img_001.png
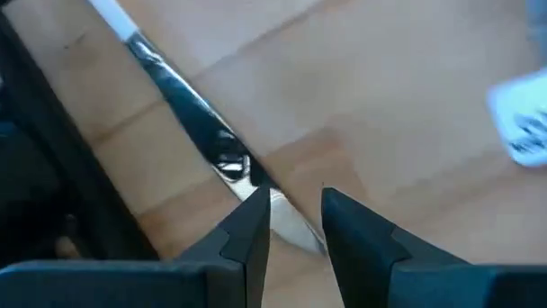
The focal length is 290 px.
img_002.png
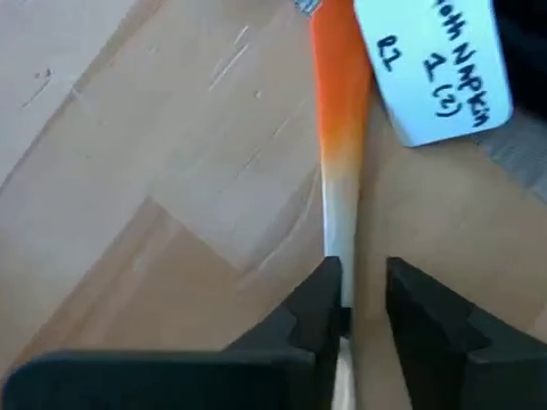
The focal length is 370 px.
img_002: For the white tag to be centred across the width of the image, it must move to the left.
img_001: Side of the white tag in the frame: right.
